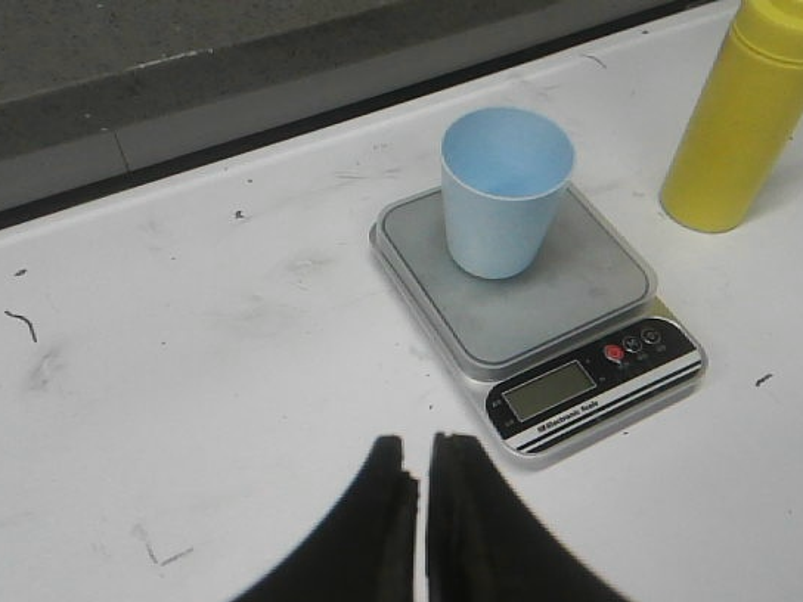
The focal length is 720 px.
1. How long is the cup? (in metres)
0.098 metres
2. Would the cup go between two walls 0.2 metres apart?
yes
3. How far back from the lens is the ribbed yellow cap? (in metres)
0.402 metres
